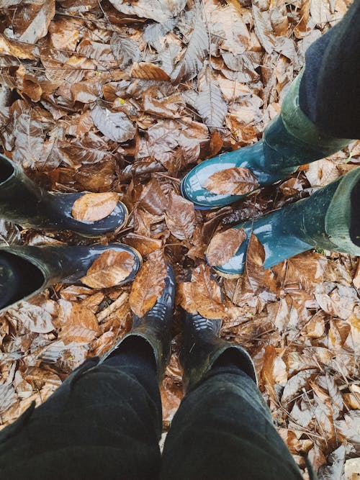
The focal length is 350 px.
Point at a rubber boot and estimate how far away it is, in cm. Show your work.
Position in the image: (266, 153)
Endpoints: (184, 196), (317, 127)
Apparent size = √((317 - 184)² + (196 - 127)²) = 150 px
Physical size ≈ 27.4 cm
Depth = focal length × physical size / apparent size = 350 × 27.4 / 150 = 63.9 cm
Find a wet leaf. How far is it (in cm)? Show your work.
Position in the image: (192, 52)
Endpoints: (176, 83), (200, 13)
Apparent size = √((200 - 176)² + (83 - 13)²) = 74 px
Physical size ≈ 16.7 cm
Depth = focal length × physical size / apparent size = 350 × 16.7 / 74 = 79.0 cm
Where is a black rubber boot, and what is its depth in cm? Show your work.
Position in the image: (154, 327)
Endpoints: (158, 381), (173, 270)
Apparent size = √((173 - 158)² + (381 - 270)²) = 112 px
Physical size ≈ 22.2 cm
Depth = focal length × physical size / apparent size = 350 × 22.2 / 112 = 69.4 cm
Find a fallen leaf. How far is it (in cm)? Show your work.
Position in the image: (148, 283)
Endpoints: (136, 314), (161, 250)
Apparent size = √((161 - 136)² + (314 - 250)²) = 69 px
Physical size ≈ 15.1 cm
Depth = focal length × physical size / apparent size = 350 × 15.1 / 69 = 76.6 cm
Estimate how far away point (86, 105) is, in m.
0.773
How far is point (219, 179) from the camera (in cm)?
72.9
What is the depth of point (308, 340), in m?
0.824
